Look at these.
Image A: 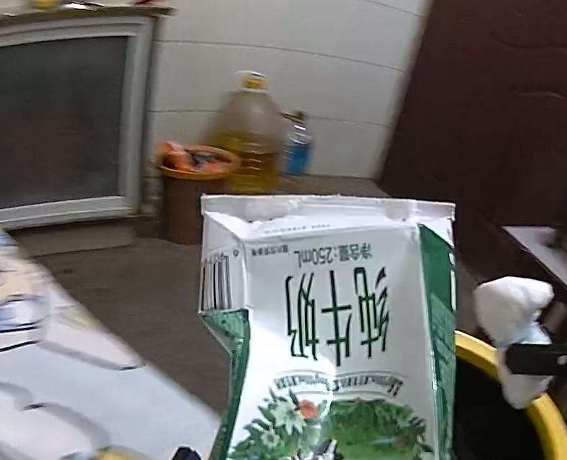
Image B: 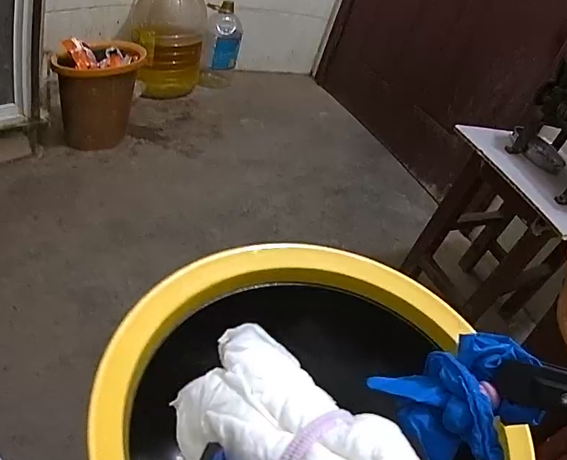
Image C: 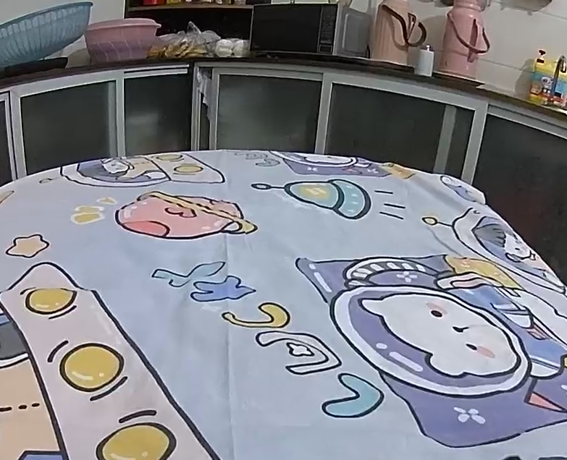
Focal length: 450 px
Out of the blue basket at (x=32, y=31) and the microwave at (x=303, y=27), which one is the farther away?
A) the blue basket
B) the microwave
B

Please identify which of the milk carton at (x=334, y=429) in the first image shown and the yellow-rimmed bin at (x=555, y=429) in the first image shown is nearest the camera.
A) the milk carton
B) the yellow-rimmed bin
A

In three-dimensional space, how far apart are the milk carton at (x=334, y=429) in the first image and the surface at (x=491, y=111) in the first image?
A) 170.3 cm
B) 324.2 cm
A

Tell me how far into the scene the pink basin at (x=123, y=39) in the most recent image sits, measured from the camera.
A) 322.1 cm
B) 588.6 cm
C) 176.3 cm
C

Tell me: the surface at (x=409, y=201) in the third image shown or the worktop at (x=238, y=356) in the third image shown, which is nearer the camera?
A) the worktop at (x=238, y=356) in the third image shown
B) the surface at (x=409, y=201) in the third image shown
A

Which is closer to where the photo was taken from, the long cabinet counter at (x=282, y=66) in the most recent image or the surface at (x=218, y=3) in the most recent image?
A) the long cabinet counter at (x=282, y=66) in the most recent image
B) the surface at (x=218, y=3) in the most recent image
A

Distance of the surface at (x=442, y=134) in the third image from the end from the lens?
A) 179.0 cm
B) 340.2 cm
A

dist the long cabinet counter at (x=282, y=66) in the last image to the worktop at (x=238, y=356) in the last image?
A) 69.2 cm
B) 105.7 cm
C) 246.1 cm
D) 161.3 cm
D

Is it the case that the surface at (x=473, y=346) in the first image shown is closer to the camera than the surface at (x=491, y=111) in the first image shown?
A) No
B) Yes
B

